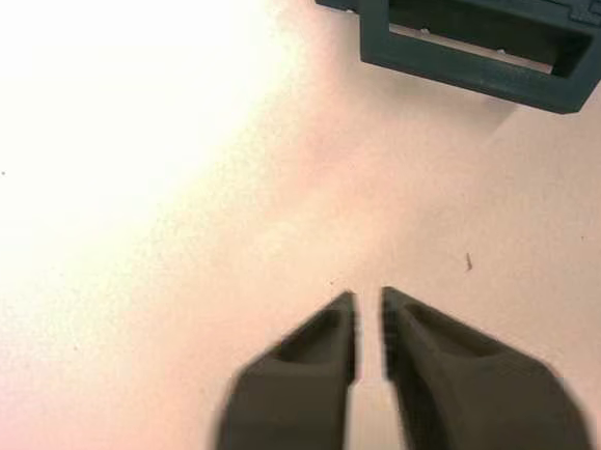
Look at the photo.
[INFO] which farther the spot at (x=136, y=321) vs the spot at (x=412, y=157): spot at (x=136, y=321)
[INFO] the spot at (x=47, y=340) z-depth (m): 0.382
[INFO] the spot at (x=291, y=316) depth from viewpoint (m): 0.350
